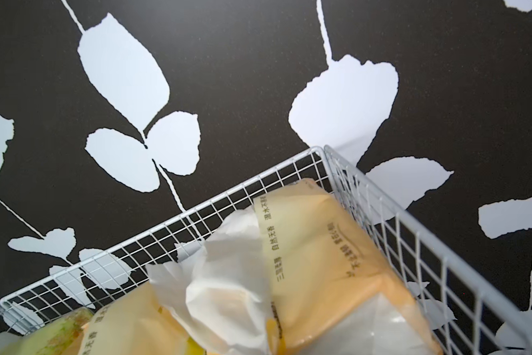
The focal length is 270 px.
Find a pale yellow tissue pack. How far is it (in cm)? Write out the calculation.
Pixel: (328, 326)
Opposite edges: (279, 332), (395, 273)
Size in pixels = √((395 - 279)² + (332 - 273)²) = 130 px
Actual size ≈ 4.8 cm
Depth = focal length · actual size / size in pixels = 270 · 4.8 / 130 = 10.0 cm
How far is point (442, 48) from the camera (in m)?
0.23
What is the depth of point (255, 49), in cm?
24.3
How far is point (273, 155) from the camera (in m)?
0.29
